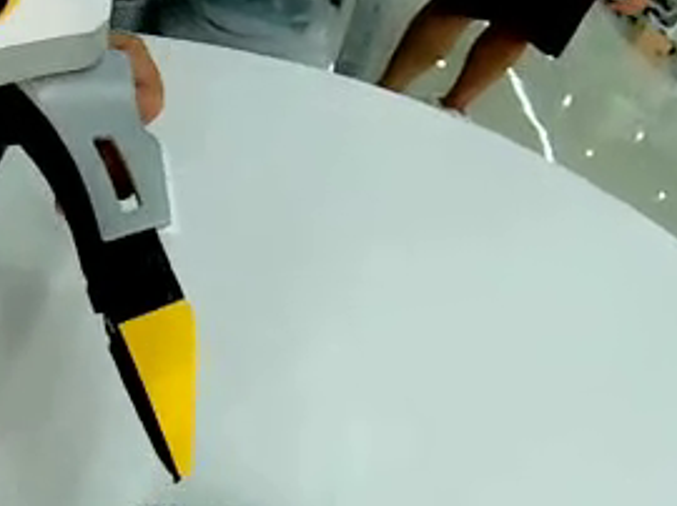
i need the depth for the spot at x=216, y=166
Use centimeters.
Looks like 35.3 centimeters.
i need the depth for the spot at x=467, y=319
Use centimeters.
Looks like 35.0 centimeters.
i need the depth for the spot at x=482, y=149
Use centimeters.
Looks like 47.1 centimeters.
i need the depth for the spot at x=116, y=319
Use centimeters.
Looks like 13.0 centimeters.
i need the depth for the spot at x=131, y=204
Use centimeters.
Looks like 14.1 centimeters.
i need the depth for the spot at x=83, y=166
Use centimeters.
Looks like 13.5 centimeters.
